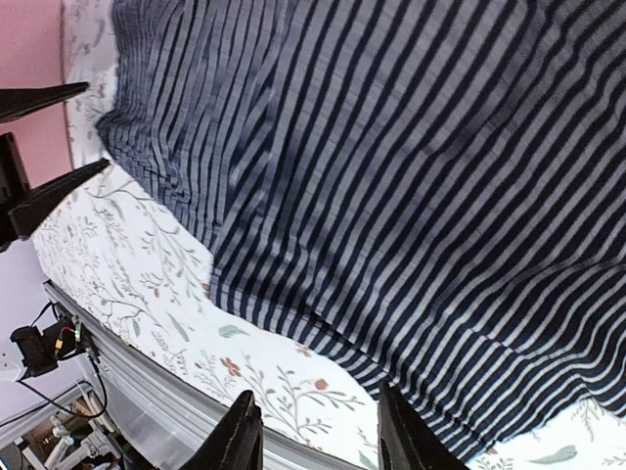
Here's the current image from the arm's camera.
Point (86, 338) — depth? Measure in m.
0.454 metres.
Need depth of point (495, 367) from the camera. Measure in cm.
11.9 centimetres.
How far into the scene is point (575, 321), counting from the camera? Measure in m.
0.094 metres.
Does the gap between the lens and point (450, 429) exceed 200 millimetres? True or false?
False.
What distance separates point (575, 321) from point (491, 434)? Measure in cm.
7.5 centimetres.
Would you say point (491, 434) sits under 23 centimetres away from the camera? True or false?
True.
